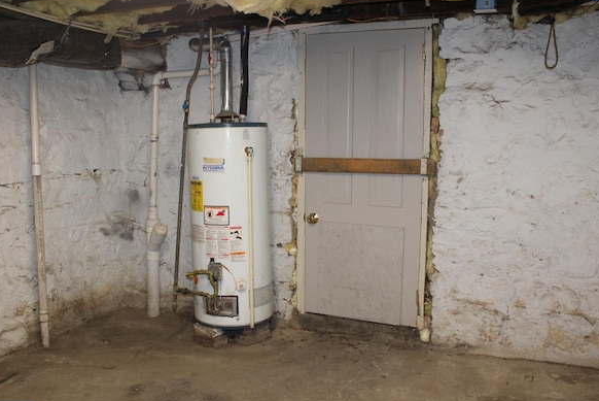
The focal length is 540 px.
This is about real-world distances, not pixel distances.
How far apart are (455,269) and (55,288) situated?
2513 mm

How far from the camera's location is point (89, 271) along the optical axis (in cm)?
369

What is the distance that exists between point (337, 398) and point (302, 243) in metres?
1.09

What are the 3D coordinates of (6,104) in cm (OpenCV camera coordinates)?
(-169, -55, 307)

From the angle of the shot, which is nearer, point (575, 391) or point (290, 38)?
point (575, 391)

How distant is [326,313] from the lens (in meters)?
3.48

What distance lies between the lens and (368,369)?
3.00 m

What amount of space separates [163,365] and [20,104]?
1.75 m

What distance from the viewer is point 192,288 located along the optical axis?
380 centimetres

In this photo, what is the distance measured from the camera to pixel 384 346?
3.30 m

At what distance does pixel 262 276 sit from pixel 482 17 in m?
1.96

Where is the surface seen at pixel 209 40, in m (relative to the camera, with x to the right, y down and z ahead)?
(-0.58, -1.03, 3.47)

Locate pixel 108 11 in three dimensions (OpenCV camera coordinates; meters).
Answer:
(-1.01, -0.99, 2.82)

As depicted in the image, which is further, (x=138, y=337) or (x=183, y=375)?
(x=138, y=337)

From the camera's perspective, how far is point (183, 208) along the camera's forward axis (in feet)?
12.5

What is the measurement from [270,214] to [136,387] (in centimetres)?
132

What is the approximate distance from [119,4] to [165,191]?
1419mm

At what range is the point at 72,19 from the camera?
286 cm

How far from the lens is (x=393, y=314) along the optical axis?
10.8 ft

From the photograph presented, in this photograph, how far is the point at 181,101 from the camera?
371 centimetres
